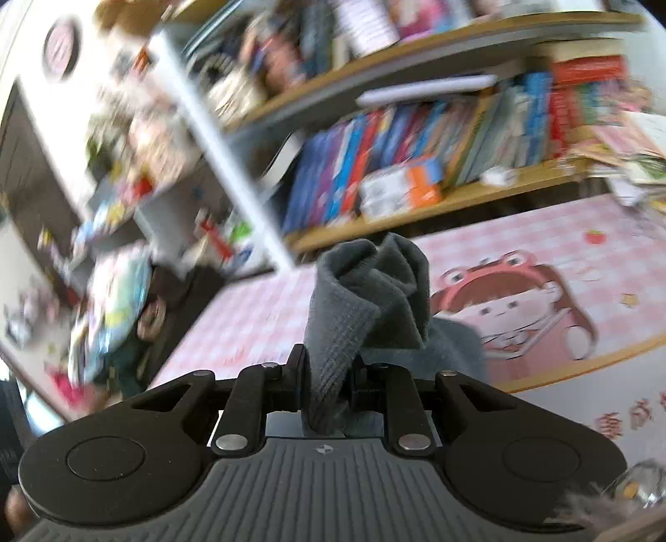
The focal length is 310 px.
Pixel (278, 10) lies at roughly forty-one centimetres from the camera.
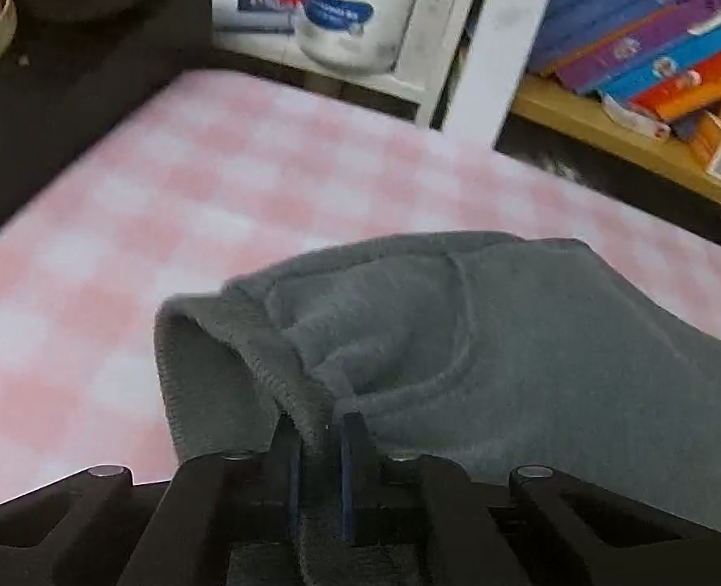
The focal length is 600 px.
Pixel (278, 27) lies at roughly forty-nine centimetres from the camera.
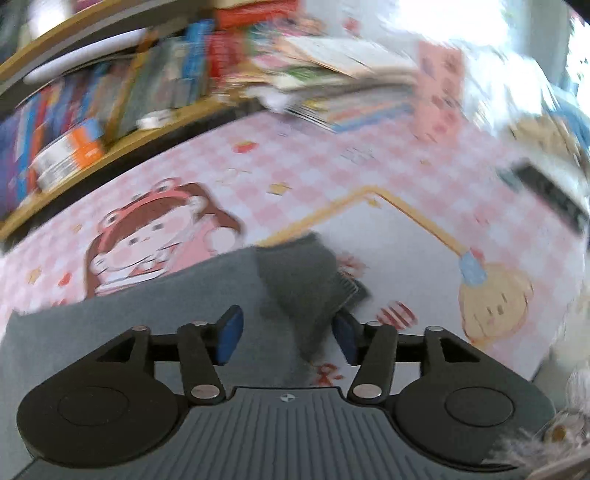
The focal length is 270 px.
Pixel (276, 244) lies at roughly twenty-six centimetres from the camera.
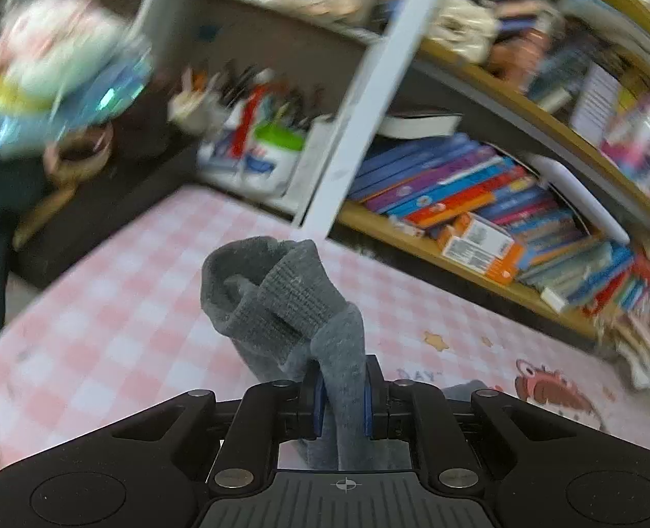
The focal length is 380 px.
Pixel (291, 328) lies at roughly fourteen centimetres from the camera.
